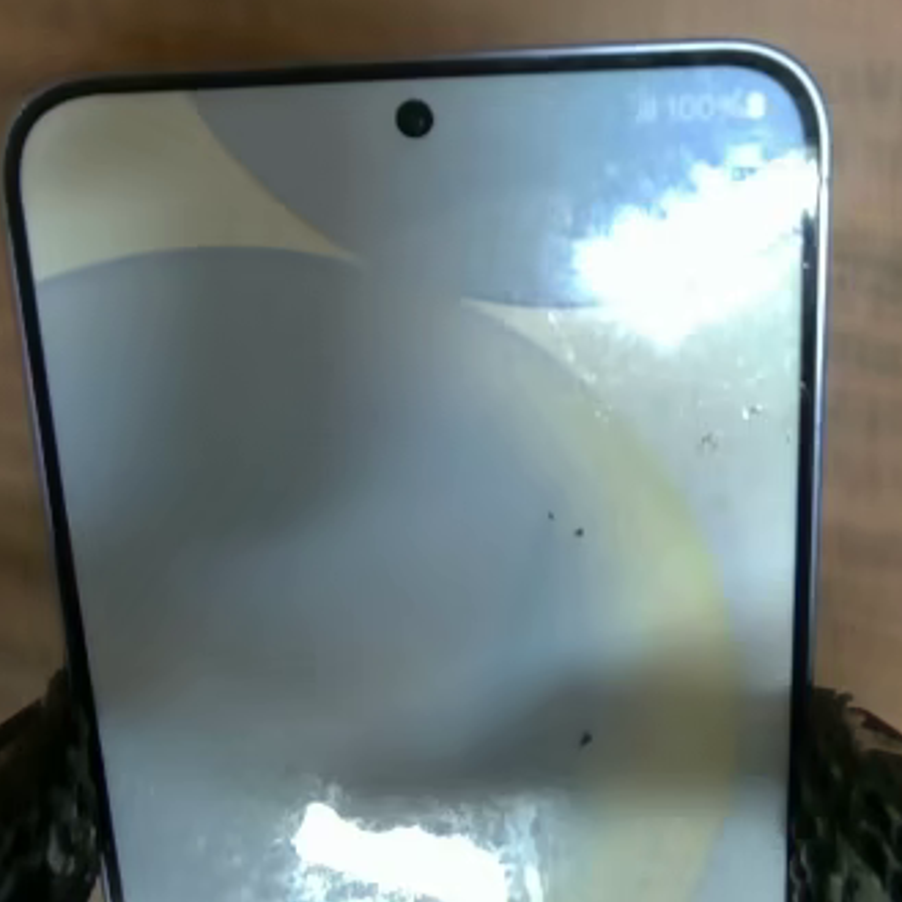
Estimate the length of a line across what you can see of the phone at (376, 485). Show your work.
Actual span ≈ 7.8 cm
Opposite edges: (45, 485), (818, 485)
Span in pixels = 818 − 45 = 773 px
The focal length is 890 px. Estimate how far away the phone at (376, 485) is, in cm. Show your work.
Distance = focal length × actual span ÷ span in pixels = 890 × 7.8 ÷ 773 = 9.0 cm
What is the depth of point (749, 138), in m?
0.084
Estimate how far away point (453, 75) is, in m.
0.082
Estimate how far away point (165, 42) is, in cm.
8.6
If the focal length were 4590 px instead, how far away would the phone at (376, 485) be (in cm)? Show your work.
Distance = focal length × actual span ÷ span in pixels = 4590 × 7.8 ÷ 773 = 46.3 cm
